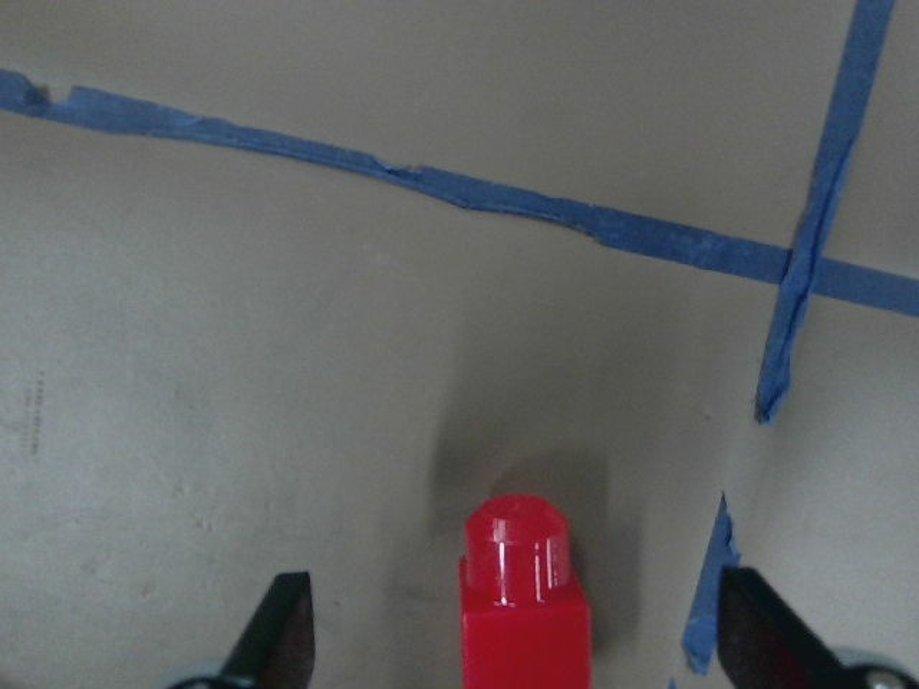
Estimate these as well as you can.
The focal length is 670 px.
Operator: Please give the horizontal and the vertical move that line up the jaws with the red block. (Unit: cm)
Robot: Right: 0.3 centimetres / down: 0.4 centimetres
